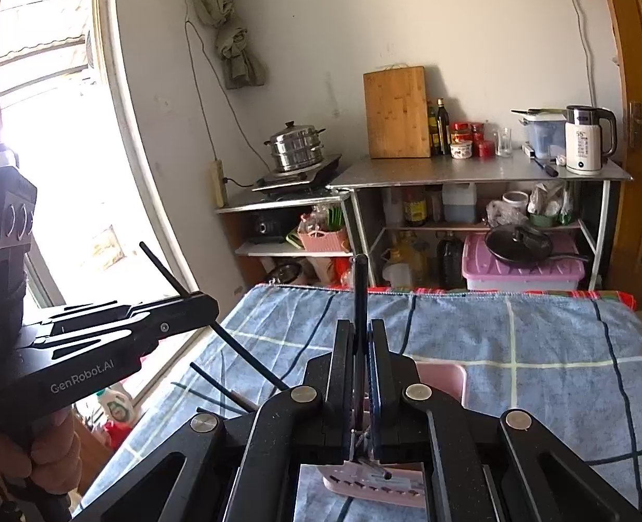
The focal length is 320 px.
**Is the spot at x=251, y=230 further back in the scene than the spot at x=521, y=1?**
yes

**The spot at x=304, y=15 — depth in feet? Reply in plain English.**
Roughly 4.4 feet from the viewpoint.

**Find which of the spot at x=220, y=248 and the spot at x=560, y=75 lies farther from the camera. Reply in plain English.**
The spot at x=220, y=248, by depth.

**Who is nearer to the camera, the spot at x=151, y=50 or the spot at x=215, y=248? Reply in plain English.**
The spot at x=151, y=50, by the look of it.

